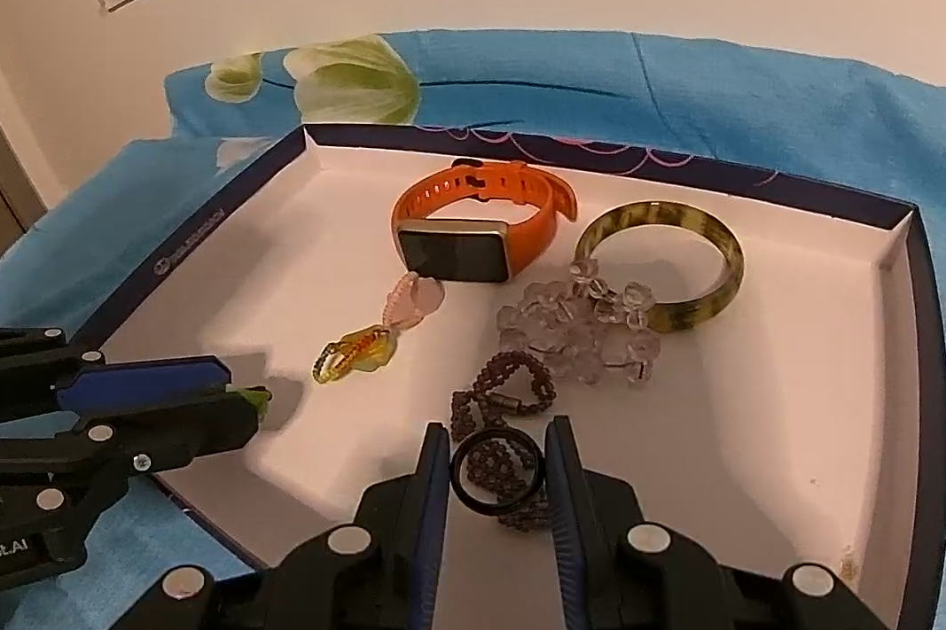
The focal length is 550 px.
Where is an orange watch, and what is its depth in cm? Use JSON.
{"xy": [443, 249], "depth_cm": 19.4}
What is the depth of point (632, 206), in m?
0.206
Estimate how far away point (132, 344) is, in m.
0.202
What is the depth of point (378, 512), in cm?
9.0
